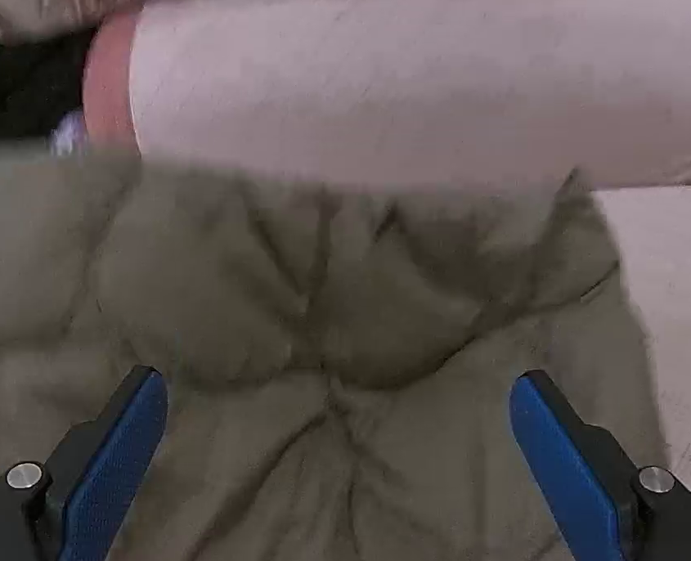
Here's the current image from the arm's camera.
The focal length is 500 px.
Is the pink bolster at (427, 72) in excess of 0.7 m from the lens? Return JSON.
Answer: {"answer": false}
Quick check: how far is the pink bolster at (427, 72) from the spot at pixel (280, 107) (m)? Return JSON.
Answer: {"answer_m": 0.142}
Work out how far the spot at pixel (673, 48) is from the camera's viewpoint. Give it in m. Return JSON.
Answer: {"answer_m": 0.378}
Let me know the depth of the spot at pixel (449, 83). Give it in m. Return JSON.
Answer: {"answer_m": 0.423}
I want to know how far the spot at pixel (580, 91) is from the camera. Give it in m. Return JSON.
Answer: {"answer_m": 0.407}
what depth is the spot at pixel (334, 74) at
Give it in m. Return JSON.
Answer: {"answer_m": 0.435}
